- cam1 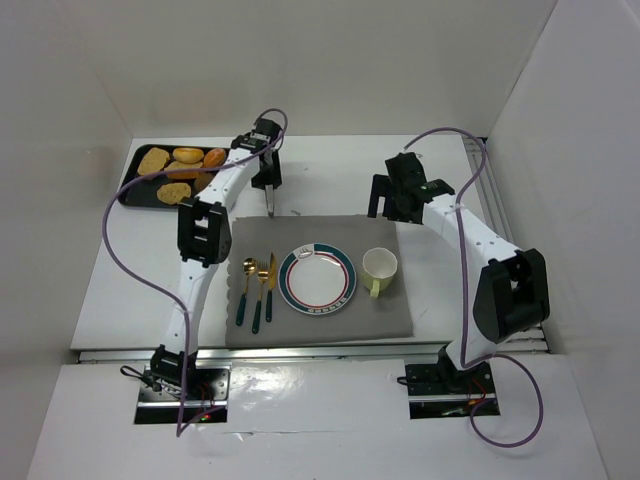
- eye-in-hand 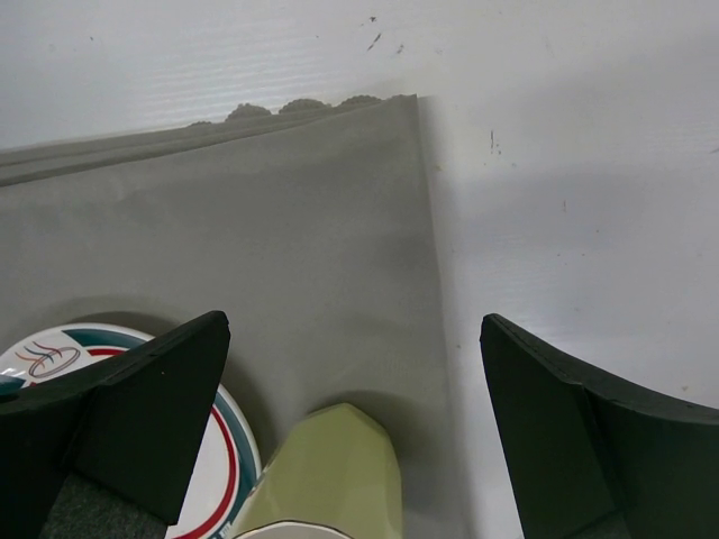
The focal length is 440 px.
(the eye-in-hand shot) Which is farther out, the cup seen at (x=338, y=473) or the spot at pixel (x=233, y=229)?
spot at pixel (x=233, y=229)
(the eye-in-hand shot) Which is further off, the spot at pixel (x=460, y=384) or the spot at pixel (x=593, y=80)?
spot at pixel (x=460, y=384)
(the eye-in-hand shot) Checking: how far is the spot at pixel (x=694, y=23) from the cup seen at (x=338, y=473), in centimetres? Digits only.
29.0
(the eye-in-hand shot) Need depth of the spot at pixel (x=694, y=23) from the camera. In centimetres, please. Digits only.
22.5
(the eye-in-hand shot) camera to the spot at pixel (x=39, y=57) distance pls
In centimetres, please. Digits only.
26.0
